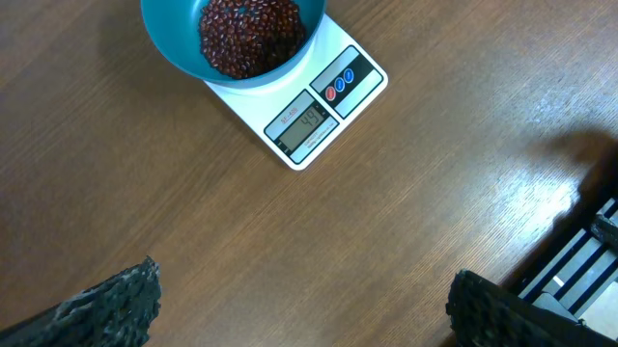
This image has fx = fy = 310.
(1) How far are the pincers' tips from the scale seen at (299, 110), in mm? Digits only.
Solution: 276
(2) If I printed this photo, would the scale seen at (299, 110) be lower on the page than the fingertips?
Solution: no
